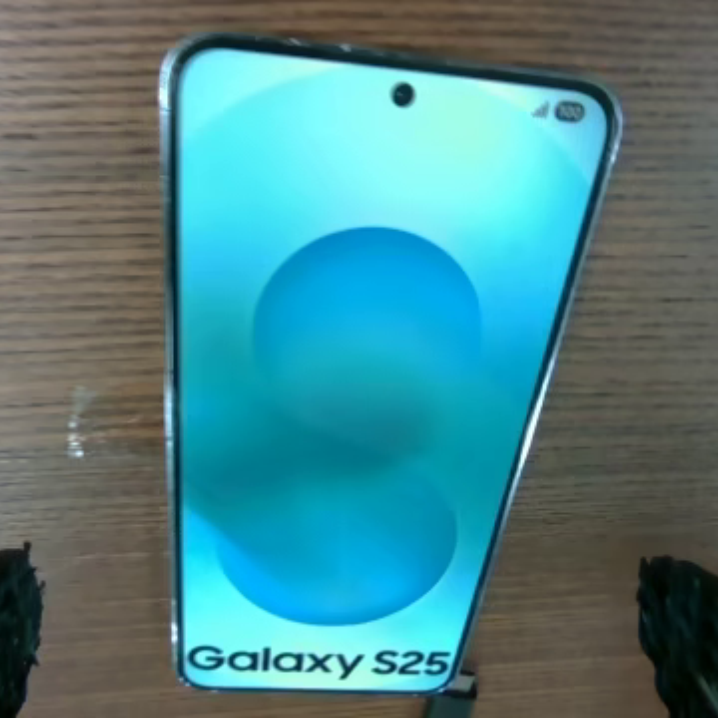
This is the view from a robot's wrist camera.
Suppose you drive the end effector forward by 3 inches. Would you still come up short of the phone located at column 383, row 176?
No.
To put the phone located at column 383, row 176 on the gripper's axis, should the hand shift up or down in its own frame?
Up.
